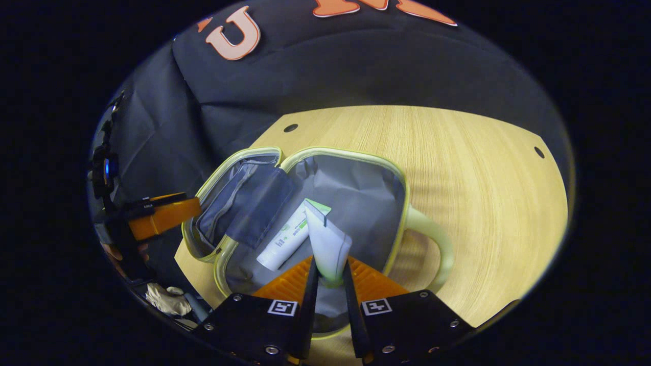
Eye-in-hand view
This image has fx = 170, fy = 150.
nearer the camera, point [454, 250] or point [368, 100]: point [454, 250]
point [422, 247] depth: 19.2 cm
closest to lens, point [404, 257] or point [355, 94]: point [404, 257]
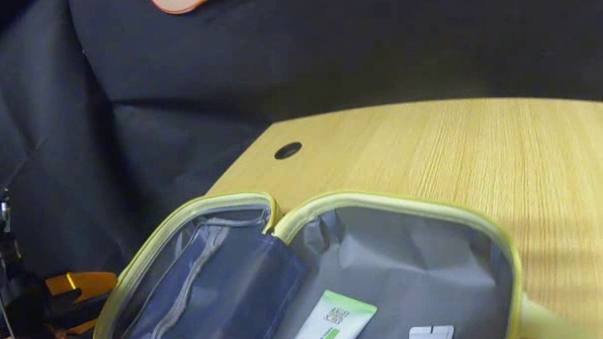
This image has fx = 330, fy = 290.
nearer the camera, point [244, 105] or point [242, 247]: point [242, 247]
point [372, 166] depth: 44.6 cm
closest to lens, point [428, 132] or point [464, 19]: point [464, 19]
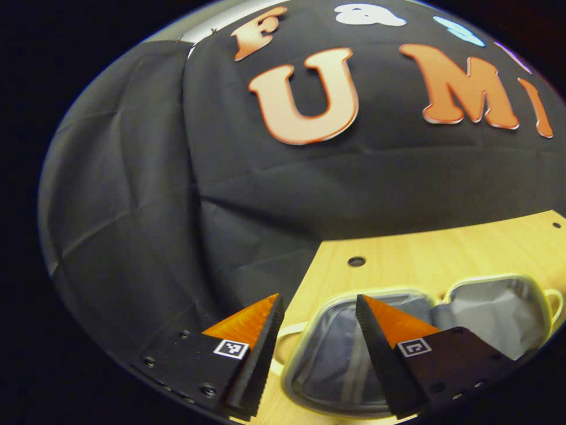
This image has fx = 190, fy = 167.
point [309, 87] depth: 41.1 cm
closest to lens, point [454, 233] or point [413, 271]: point [413, 271]
